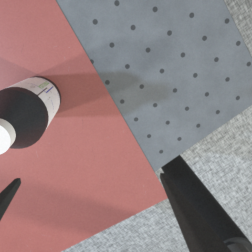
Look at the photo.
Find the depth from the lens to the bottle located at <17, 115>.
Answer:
I'd estimate 0.20m.
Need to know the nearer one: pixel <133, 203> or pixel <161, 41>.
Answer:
Pixel <161, 41>, by the look of it.
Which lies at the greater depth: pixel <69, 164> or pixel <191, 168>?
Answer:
The farther one is pixel <191, 168>.
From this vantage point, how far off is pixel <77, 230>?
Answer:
Its depth is about 0.43m.
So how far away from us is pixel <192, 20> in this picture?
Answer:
0.33m from the camera.
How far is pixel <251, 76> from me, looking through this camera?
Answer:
About 0.37m from the camera.
